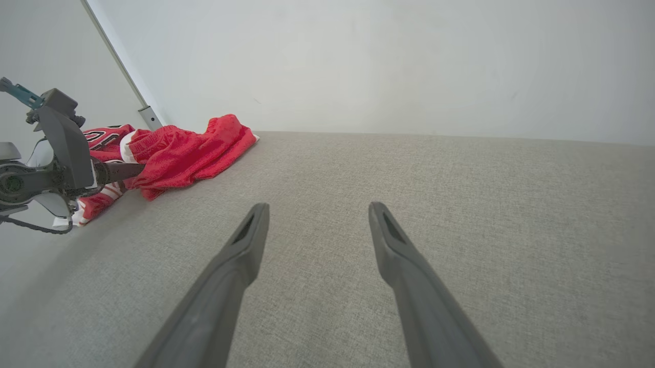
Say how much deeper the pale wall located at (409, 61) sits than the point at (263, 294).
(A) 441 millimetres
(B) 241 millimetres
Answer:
(B)
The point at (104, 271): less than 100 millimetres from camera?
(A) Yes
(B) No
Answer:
(B)
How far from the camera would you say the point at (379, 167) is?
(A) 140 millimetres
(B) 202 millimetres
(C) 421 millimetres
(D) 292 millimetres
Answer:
(D)
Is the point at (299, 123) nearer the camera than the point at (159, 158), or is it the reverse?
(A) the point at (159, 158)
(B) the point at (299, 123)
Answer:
(A)
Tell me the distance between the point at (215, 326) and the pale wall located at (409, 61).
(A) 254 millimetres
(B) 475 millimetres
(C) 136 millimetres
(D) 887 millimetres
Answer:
(B)
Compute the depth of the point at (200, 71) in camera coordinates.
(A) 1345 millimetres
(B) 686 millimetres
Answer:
(B)
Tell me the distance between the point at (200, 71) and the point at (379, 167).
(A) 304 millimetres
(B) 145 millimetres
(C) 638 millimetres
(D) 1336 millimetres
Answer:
(C)
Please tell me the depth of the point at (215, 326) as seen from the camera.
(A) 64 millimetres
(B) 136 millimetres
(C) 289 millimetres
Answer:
(A)
